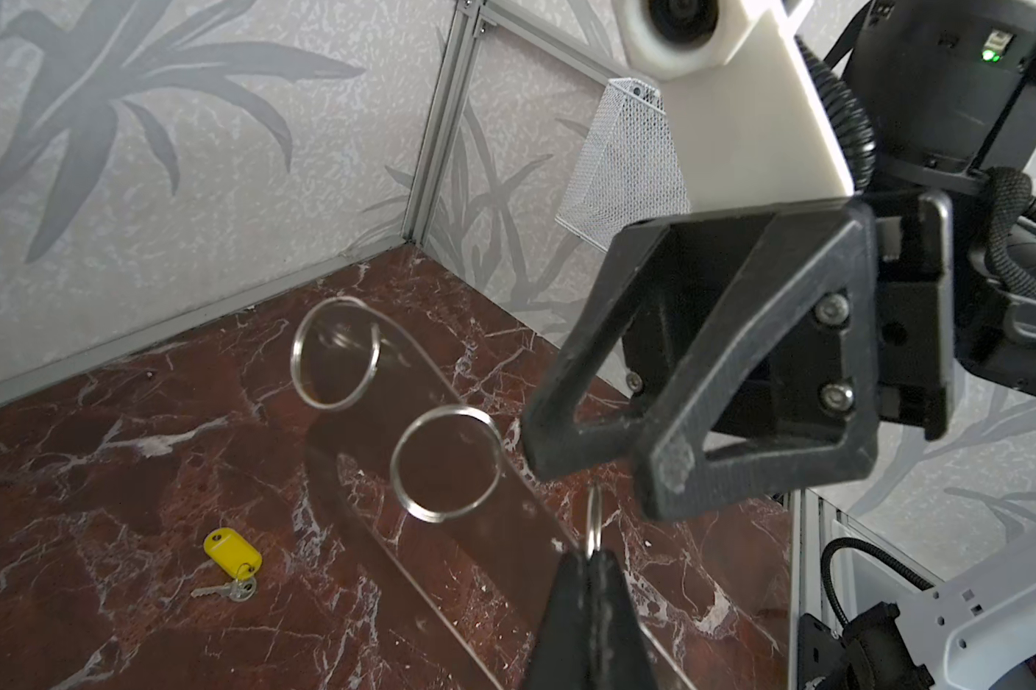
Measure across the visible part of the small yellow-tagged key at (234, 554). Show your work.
Actual span: about 5.0 cm
Opposite edges: (210, 532), (255, 573)
Apparent span = sqrt((255 - 210)^2 + (573 - 532)^2) = 61 px
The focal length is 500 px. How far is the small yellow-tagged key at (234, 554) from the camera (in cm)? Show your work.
Depth = focal length * actual span / apparent span = 500 * 5.0 / 61 = 41.0 cm
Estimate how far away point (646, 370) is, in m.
0.159
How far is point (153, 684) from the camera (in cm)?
32.2
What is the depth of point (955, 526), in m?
0.699
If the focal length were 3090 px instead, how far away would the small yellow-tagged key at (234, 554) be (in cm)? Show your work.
Depth = focal length * actual span / apparent span = 3090 * 5.0 / 61 = 253.3 cm
